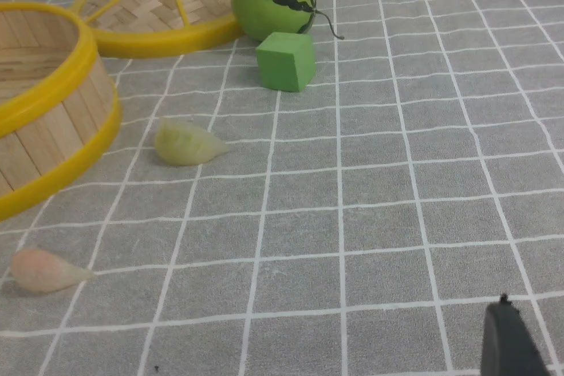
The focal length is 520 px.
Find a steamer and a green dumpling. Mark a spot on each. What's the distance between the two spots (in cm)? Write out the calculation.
Steamer: at (41, 135), depth: about 33.2 cm
Green dumpling: at (188, 143), depth: about 35.4 cm
Gap across the image: about 8.6 cm
Depth gap = 35.4 - 33.2 = 2.2 cm
Straight-line distance = sqrt(gap across the image^2 + depth gap^2) = sqrt(8.6^2 + 2.2^2) = 8.9 cm
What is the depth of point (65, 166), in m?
0.352
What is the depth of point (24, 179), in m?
0.333
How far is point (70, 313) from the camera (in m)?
0.276
